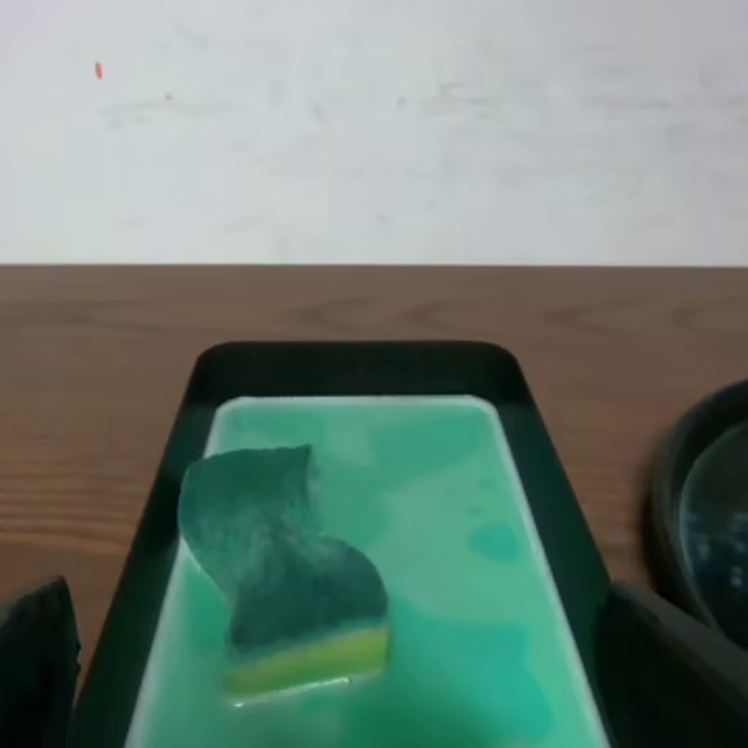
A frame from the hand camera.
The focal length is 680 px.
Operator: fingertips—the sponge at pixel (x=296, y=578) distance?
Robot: Close to 176 mm.
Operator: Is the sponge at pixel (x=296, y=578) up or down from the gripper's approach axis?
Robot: The gripper should go down.
